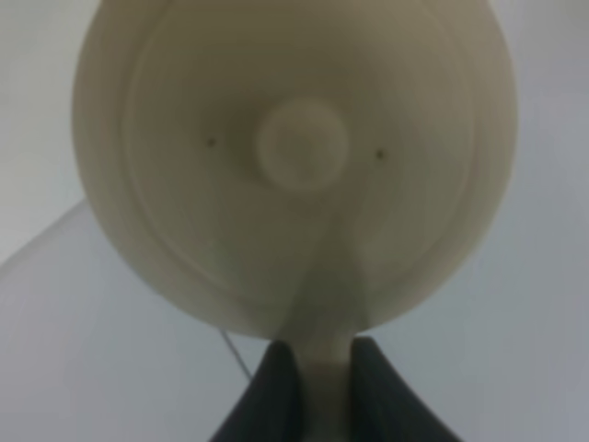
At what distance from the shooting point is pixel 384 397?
90 millimetres

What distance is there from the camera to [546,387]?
1.144 feet

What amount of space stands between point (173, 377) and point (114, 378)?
1.68 inches

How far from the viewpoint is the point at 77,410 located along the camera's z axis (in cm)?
39.9

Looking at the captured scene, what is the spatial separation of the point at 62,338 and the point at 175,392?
9.5cm

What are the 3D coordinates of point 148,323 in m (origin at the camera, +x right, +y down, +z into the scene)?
(-0.100, 0.068, 0.384)

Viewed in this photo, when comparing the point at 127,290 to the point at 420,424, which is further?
the point at 127,290

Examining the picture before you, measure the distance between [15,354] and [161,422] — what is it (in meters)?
0.127

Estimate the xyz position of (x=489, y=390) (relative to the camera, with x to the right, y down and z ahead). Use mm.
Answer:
(125, 106, 357)

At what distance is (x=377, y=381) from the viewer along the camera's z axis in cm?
9.5

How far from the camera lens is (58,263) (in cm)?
40.0

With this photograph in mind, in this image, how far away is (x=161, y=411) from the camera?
389 mm

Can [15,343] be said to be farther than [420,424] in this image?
Yes

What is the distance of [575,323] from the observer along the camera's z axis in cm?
33.4

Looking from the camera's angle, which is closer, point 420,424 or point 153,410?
point 420,424

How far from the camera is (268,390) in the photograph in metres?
0.093

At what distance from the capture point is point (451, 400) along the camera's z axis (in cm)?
36.3

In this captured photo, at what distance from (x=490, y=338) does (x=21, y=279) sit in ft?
1.069

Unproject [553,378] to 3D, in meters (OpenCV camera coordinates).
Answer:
(0.161, 0.095, 0.346)

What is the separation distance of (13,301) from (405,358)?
0.284 metres
